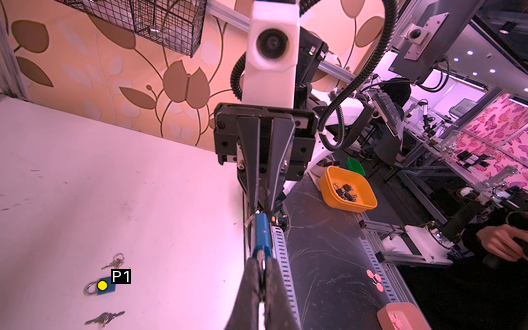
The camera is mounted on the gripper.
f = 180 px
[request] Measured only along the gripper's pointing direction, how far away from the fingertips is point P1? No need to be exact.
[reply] 6 inches or so.
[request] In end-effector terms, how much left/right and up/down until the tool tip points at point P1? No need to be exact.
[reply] Adjust 11 inches left and 10 inches down.
